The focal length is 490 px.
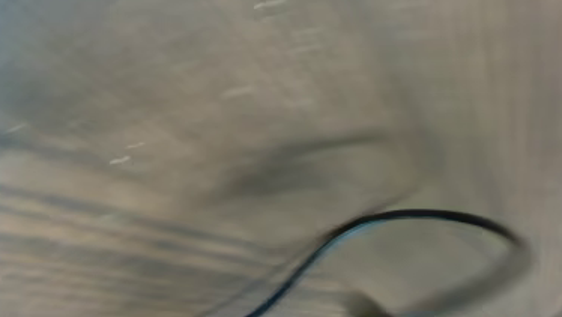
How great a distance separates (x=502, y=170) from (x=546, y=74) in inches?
2.82

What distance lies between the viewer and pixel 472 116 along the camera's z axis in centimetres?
22.2

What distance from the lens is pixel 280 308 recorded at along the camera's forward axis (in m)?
0.291

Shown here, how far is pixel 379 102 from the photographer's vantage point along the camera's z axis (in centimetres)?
18.5

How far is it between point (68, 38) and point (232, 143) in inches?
2.58

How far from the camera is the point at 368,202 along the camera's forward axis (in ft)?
0.783

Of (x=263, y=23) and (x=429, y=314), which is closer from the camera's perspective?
(x=263, y=23)

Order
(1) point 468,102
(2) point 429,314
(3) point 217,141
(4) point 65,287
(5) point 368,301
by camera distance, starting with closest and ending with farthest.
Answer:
(3) point 217,141 < (4) point 65,287 < (1) point 468,102 < (5) point 368,301 < (2) point 429,314

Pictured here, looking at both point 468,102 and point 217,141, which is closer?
point 217,141

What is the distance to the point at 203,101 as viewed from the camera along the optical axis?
146 mm

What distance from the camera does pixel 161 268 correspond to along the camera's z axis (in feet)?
0.664

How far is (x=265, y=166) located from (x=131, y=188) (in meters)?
0.050

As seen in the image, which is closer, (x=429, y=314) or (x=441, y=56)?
(x=441, y=56)

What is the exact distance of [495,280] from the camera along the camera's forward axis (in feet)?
1.502

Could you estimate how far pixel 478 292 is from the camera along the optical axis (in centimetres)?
46.5

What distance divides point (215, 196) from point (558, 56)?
15.5cm

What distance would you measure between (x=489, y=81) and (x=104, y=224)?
161 millimetres

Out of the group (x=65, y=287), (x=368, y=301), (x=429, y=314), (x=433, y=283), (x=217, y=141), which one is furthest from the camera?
(x=429, y=314)

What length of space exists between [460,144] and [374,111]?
6.9 centimetres

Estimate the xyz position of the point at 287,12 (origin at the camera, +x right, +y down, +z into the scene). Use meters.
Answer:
(0.002, -0.039, 0.137)

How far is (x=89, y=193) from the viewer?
152 mm

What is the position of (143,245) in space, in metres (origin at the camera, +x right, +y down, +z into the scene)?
(-0.054, 0.034, 0.185)

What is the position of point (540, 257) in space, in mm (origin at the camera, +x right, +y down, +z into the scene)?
(240, 93, 464)
